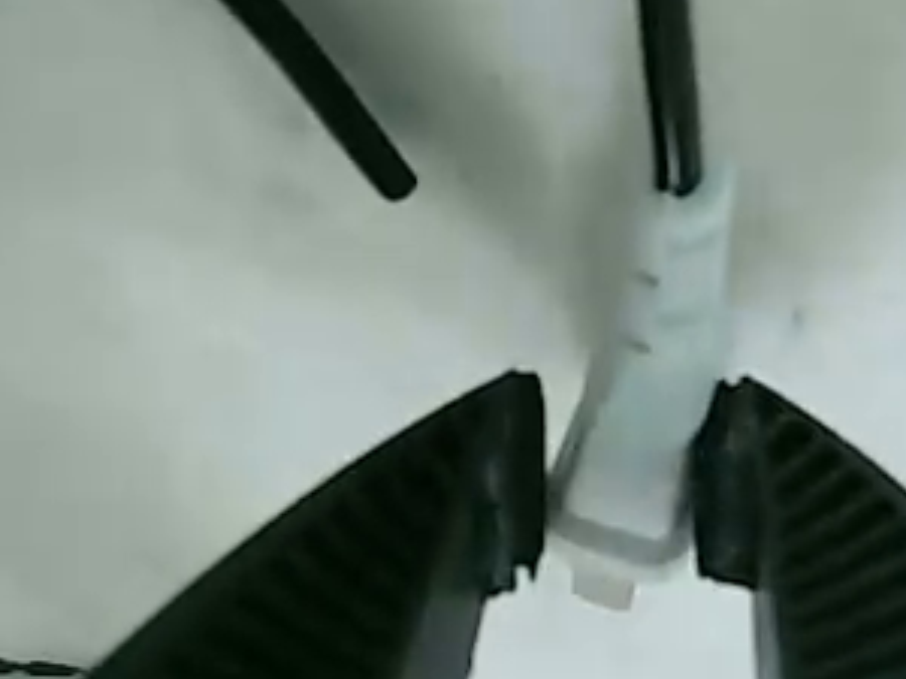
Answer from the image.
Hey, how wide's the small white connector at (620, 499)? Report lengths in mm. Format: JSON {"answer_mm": 11}
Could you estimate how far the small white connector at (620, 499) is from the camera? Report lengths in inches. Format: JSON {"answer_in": 4.9}
